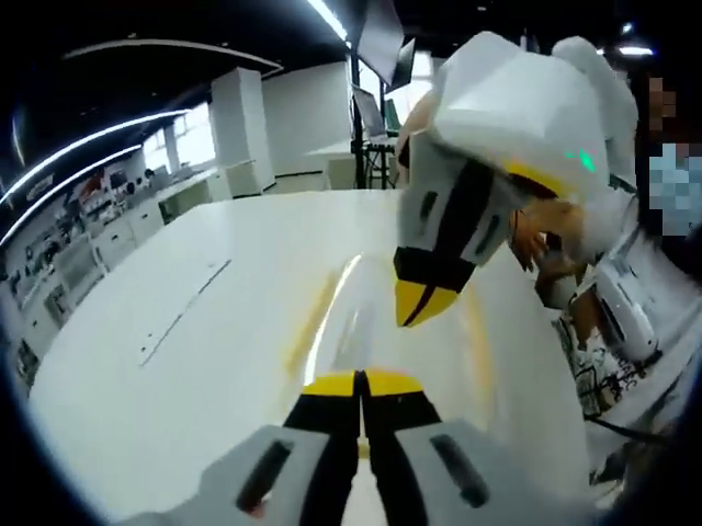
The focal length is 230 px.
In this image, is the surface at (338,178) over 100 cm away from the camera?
yes
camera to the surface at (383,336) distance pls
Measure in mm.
255 mm
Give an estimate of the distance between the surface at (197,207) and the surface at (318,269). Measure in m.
0.903 m
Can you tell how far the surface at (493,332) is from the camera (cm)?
23.7 cm
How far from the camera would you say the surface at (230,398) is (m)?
0.189 m
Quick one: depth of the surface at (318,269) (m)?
0.381 m
